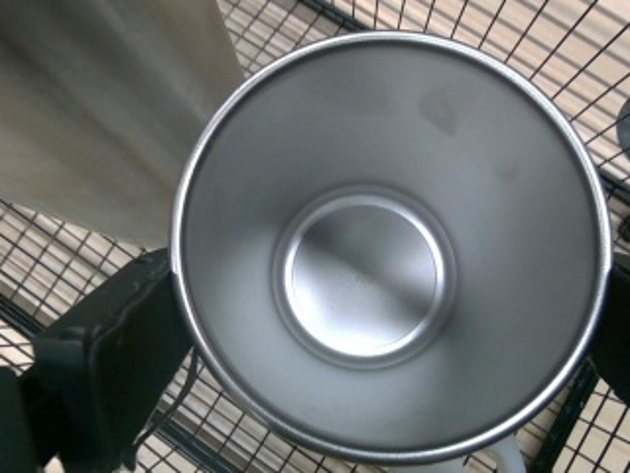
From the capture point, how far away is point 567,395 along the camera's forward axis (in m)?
0.18

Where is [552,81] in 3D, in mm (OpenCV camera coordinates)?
(120, -78, 207)

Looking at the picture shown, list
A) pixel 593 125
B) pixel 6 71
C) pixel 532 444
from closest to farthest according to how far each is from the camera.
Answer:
pixel 6 71
pixel 532 444
pixel 593 125

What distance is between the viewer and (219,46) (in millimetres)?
115

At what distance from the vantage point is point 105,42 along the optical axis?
7.5 cm

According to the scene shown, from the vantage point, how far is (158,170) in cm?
11.6

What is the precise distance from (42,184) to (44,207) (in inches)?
0.81

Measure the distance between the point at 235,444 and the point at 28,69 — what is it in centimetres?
16.4

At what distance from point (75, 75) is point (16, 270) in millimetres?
166

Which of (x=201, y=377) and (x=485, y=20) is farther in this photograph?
(x=485, y=20)

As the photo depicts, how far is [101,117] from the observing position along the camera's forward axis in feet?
0.29

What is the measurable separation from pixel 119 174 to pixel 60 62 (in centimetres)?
3.9

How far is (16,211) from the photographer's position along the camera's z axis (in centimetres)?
21.0

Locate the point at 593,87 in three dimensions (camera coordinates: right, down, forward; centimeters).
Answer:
(14.1, -7.5, 20.5)

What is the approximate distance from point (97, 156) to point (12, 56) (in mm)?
33

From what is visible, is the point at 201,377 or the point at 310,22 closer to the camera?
the point at 201,377

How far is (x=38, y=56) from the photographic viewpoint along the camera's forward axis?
0.226 ft

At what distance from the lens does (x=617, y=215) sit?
19.2 centimetres

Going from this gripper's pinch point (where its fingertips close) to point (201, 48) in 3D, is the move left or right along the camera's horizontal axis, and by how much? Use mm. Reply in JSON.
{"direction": "left", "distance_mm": 43}

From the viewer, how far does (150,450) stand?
0.19m

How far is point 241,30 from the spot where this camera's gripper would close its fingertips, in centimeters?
16.3

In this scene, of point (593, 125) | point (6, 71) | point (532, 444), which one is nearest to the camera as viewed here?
point (6, 71)

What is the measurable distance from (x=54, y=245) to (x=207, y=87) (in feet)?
0.46

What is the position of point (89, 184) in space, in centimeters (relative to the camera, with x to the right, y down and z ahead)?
(-5.4, -1.3, 10.7)

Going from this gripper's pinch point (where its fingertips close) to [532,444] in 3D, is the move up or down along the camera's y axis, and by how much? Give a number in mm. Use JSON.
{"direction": "down", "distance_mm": 83}

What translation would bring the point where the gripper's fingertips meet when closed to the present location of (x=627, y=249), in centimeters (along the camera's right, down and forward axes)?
(12.9, 0.0, 7.8)

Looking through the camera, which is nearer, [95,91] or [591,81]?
[95,91]
